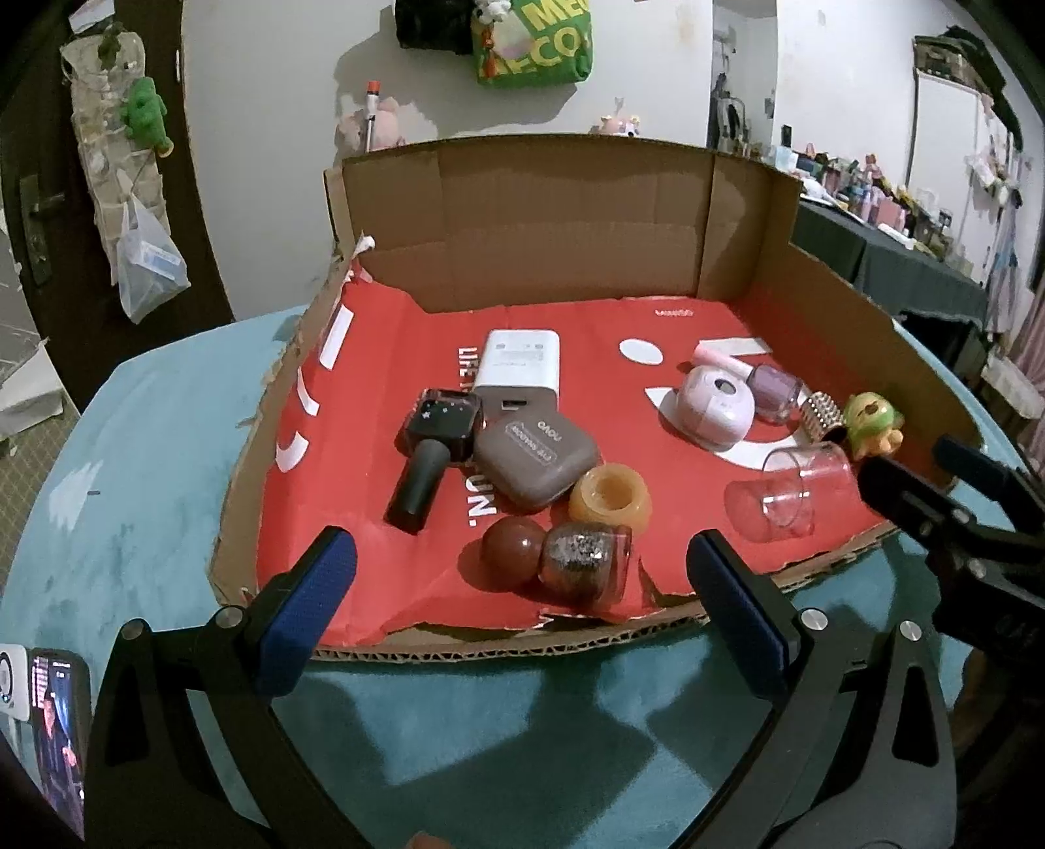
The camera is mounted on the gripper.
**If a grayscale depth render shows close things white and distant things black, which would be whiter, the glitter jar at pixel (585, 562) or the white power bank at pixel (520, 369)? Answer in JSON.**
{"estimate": "the glitter jar"}

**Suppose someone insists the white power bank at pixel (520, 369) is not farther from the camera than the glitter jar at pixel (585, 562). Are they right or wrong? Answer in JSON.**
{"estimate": "wrong"}

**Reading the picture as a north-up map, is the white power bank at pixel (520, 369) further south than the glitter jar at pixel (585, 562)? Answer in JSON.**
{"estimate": "no"}

